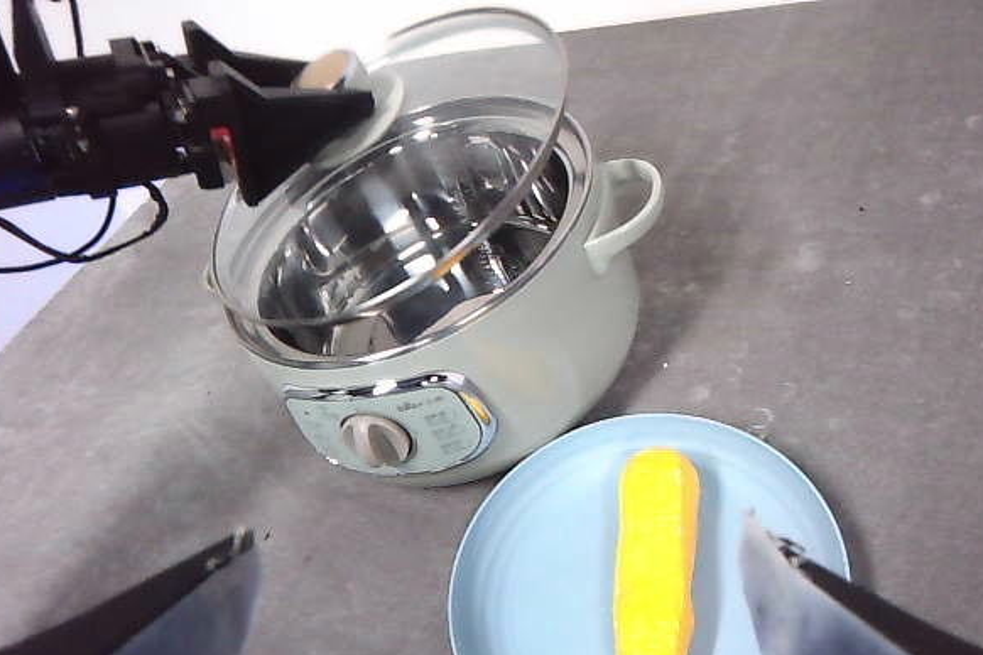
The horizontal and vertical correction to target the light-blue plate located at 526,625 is 0.011 m right and 0.185 m down.
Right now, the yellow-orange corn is 0.254 m from the gripper tips.
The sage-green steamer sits 0.275 m from the gripper's fingertips.
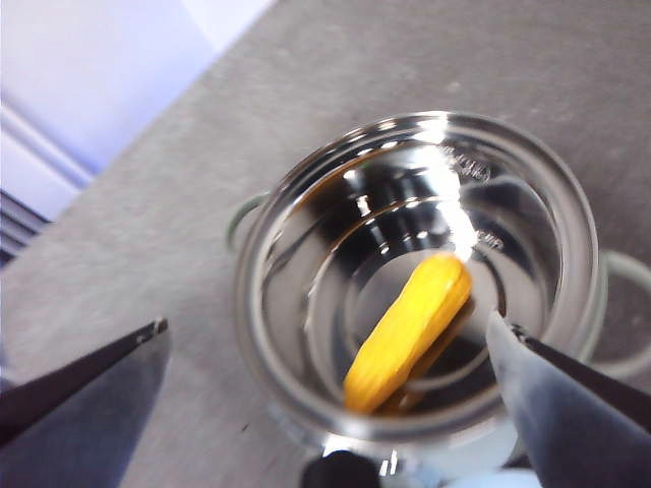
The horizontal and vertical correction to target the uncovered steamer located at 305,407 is 0.017 m left and 0.116 m down.
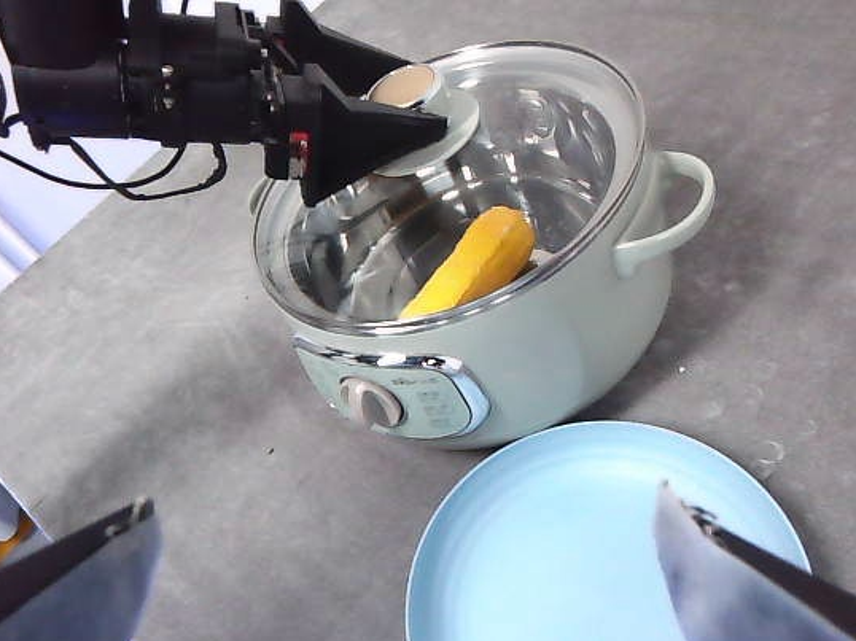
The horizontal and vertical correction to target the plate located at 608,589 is 0.101 m right and 0.165 m down.
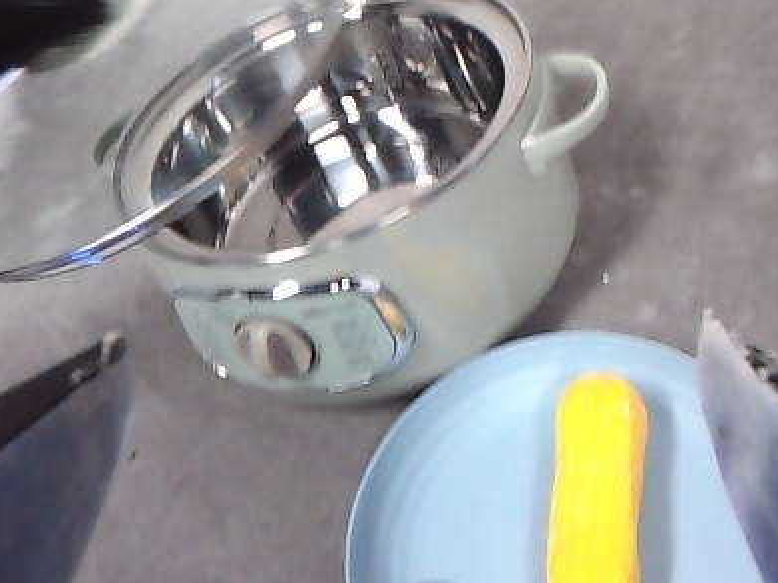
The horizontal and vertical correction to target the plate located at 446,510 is 0.011 m right and 0.227 m down.
